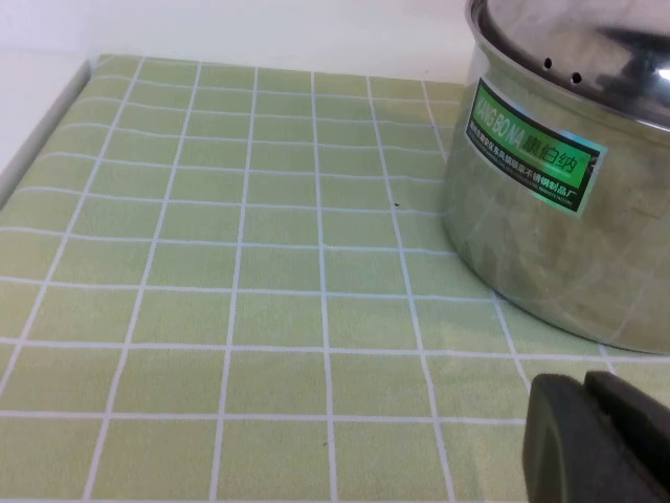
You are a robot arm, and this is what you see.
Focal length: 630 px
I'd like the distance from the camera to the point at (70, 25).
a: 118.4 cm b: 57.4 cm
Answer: b: 57.4 cm
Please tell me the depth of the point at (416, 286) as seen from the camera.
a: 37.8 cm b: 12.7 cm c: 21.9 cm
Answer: a: 37.8 cm
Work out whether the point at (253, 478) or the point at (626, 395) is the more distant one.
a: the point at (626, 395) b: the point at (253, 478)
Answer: b: the point at (253, 478)
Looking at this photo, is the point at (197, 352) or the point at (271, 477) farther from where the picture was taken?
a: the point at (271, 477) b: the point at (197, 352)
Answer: b: the point at (197, 352)
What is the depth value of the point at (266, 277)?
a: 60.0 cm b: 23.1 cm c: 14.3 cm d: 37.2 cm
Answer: d: 37.2 cm
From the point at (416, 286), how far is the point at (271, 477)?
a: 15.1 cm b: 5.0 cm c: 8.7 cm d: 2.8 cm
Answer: a: 15.1 cm
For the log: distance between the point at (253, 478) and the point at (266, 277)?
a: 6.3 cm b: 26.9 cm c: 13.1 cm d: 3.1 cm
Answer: c: 13.1 cm
